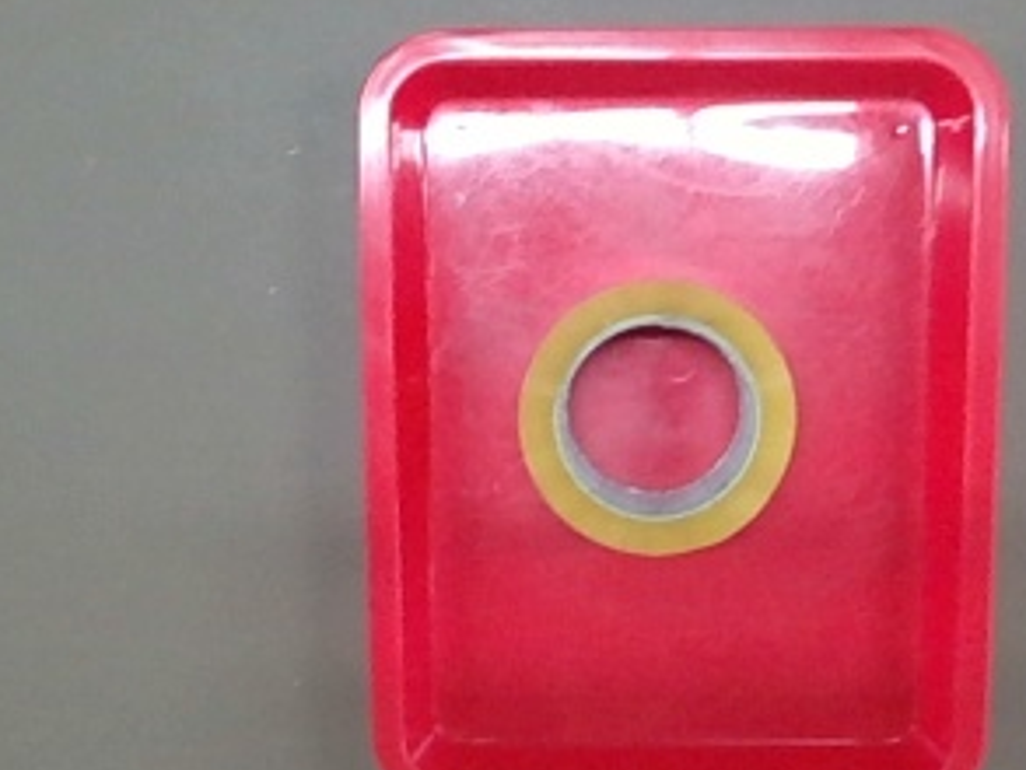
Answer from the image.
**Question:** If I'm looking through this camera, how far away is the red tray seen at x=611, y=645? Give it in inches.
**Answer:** 24.0in

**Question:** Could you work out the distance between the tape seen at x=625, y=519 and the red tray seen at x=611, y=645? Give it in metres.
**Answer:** 0.078m

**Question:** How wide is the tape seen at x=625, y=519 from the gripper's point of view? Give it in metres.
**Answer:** 0.115m

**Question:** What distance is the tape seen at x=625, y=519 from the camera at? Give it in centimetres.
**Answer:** 55.9cm

